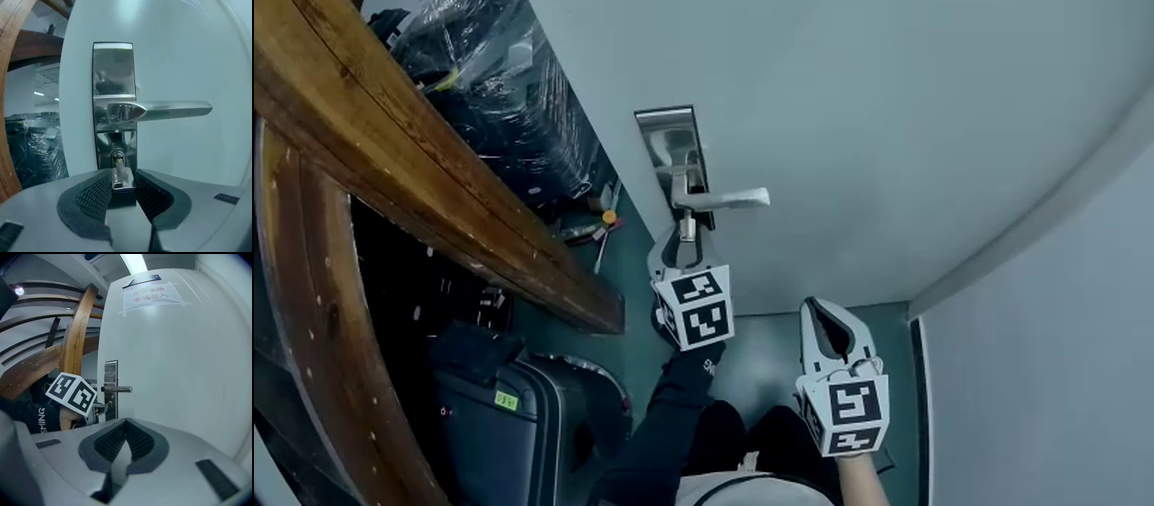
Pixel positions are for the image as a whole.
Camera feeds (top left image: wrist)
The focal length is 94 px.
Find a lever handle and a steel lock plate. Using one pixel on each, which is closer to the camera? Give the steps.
Lever handle: pixel (170, 111), depth: about 8.4 cm
Steel lock plate: pixel (114, 64), depth: about 13.0 cm
Depths: 8.4 < 13.0
Closer: lever handle
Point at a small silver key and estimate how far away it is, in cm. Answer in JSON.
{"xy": [121, 175], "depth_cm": 9.9}
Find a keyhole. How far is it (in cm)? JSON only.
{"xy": [116, 156], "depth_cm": 14.1}
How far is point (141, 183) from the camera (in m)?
0.082
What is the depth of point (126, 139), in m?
0.141
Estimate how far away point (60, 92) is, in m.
0.127
